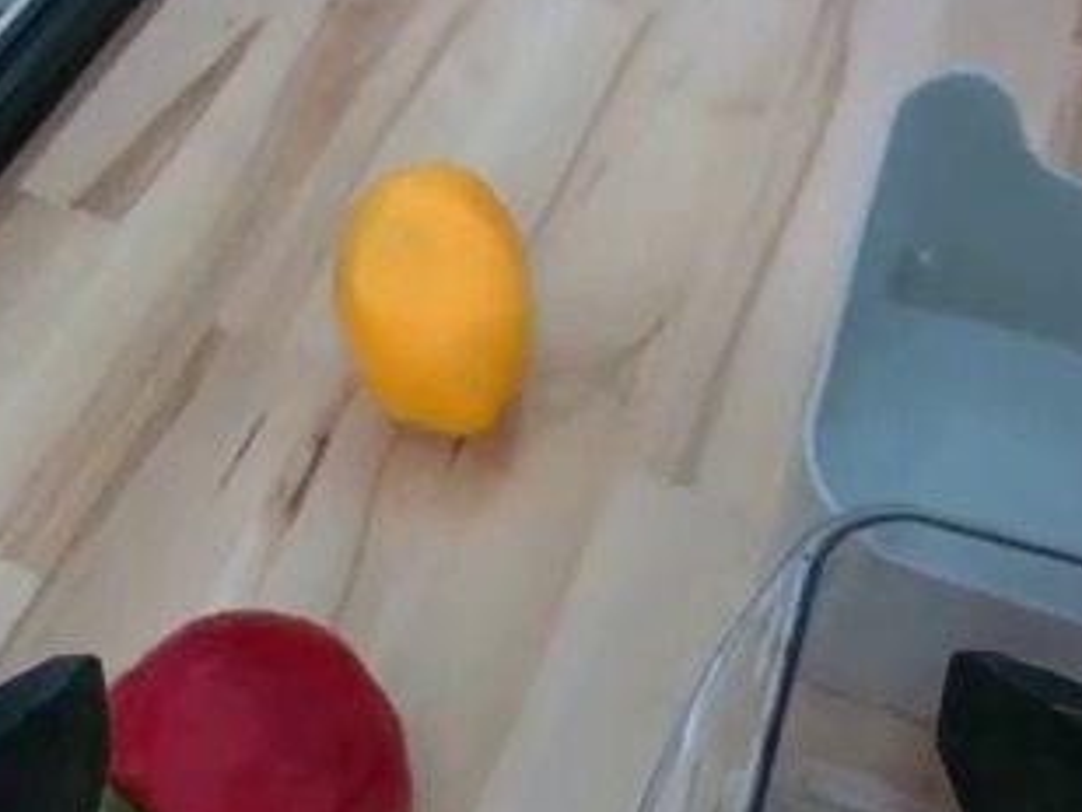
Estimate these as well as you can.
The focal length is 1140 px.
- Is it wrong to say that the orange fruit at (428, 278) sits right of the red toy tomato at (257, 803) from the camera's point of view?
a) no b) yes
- a) no
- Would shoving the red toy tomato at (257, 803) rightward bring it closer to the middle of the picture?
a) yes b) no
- a) yes
